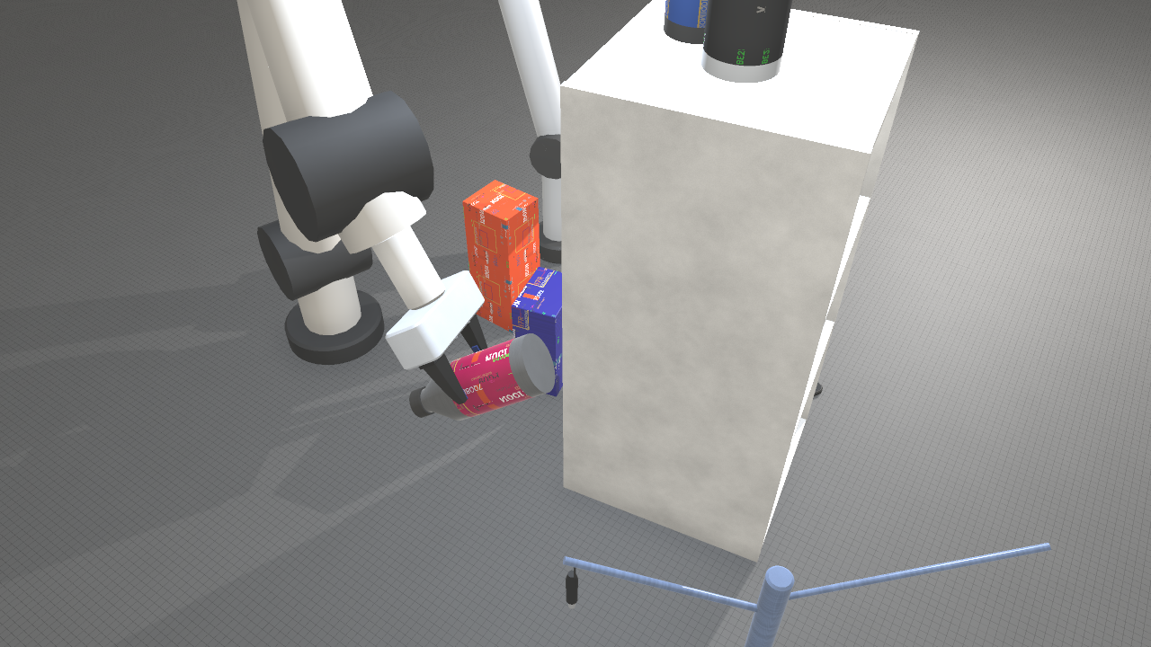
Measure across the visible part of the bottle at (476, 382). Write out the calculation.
Physical span: about 15.7 cm
Endpoints: (410, 405), (552, 358)
Span in the image = sqrt((552 - 410)^2 + (405 - 358)^2) = 150 px
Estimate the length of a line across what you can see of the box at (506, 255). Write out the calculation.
Physical span: about 10.1 cm
Endpoints: (469, 259), (539, 253)
Span in the image = sqrt((539 - 469)^2 + (259 - 253)^2) = 70 px
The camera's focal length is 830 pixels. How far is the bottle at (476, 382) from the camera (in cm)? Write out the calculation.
Distance from the camera = focal length * physical span / span in the image = 830 * 15.7 / 150 = 86.9 cm
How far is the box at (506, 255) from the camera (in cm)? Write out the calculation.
Distance from the camera = focal length * physical span / span in the image = 830 * 10.1 / 70 = 119.8 cm
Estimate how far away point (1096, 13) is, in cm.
217.8
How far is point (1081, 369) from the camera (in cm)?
119.2
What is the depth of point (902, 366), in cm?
119.6
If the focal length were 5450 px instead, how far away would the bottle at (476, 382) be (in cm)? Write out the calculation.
Distance from the camera = focal length * physical span / span in the image = 5450 * 15.7 / 150 = 570.4 cm
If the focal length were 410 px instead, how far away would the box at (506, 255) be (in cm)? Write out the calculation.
Distance from the camera = focal length * physical span / span in the image = 410 * 10.1 / 70 = 59.2 cm
